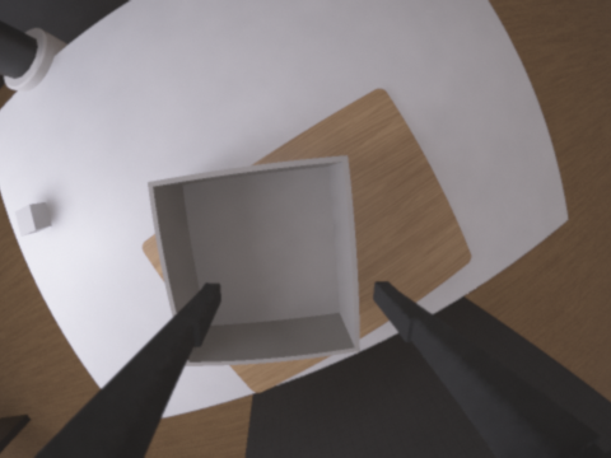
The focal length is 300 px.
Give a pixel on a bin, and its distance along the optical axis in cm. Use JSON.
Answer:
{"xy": [264, 258], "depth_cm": 30.2}

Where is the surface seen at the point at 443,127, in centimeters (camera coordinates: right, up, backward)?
(15.7, 11.3, -30.3)

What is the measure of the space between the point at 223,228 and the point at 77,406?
1492 mm

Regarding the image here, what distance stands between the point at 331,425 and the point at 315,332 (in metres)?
0.515

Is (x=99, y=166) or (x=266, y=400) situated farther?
(x=266, y=400)

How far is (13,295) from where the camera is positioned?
0.863 metres

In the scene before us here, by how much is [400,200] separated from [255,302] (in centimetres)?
18.8

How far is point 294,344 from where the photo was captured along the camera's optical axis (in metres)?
0.261

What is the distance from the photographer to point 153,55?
263 millimetres

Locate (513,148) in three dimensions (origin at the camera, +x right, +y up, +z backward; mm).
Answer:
(269, 102, -314)

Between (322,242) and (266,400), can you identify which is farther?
(266,400)

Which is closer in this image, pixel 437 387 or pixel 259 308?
pixel 259 308

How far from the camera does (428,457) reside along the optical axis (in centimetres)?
42.8

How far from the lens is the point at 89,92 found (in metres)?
0.261

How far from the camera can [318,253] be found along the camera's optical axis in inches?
12.04

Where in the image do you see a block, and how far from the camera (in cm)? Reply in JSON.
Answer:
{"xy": [33, 218], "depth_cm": 24.8}

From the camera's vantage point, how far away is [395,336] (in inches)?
34.13

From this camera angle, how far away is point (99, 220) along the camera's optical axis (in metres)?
0.286

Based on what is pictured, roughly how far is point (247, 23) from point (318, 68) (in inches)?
3.69
